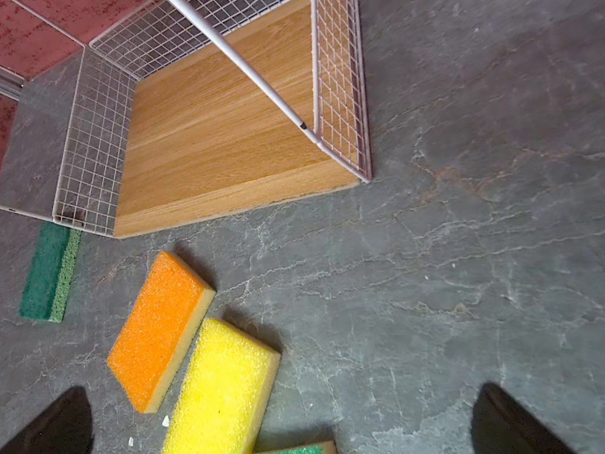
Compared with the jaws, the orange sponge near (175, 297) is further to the left in the image.
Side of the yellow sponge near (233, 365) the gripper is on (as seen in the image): right
